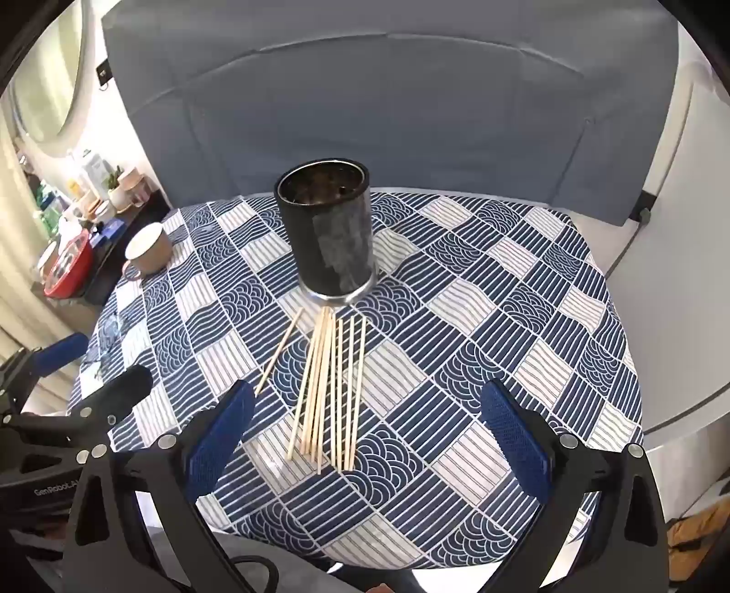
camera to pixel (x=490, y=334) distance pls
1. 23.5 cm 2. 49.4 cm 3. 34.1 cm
3.

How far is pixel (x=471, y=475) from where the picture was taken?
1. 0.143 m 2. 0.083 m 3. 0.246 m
3.

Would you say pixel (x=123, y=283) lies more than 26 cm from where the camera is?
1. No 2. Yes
2.

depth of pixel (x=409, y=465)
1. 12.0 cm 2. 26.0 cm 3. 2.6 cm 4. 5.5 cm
2.

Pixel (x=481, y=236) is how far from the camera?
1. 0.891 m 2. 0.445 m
2.

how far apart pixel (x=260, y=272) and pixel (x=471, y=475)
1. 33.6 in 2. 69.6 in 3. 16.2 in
3.

